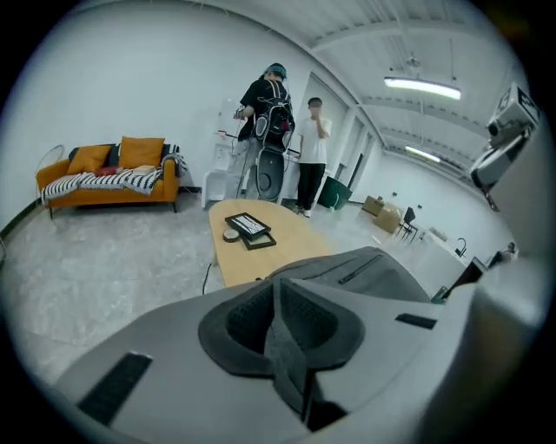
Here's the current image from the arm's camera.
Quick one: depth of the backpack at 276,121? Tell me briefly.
About 0.92 m.
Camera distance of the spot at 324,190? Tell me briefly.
2.65 m from the camera.
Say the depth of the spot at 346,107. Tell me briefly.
Depth: 2.40 m.
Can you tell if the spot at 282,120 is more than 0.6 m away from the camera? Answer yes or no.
Yes.
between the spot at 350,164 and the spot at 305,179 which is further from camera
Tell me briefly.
Probably the spot at 350,164.
